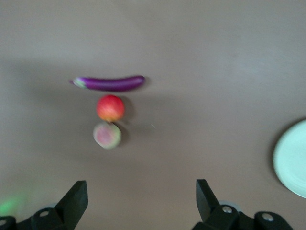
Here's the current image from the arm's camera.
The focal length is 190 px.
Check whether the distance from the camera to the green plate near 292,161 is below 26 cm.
Nope.
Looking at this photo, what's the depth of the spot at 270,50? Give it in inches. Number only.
18.2
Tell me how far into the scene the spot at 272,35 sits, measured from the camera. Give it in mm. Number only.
456
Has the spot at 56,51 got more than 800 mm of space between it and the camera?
Nope.
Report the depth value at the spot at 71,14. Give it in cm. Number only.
56.5
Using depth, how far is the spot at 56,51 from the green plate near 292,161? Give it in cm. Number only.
77.1
